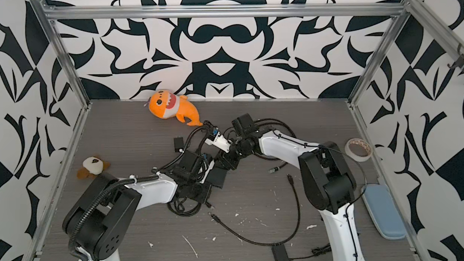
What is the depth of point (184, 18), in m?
0.997
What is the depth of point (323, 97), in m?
1.295
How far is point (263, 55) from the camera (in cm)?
112.9
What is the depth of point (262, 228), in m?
0.891
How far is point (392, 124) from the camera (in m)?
1.012
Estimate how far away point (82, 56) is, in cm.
111.6
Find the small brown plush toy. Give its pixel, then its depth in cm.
(92, 165), 99.8 cm
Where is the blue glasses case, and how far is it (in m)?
(383, 212), 0.899 m
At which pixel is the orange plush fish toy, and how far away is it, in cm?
(162, 104), 110.9 cm
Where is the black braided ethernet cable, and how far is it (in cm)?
(297, 215), 91.6 cm
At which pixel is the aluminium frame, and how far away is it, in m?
(49, 13), 0.954 m
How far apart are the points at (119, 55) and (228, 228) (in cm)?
76.3
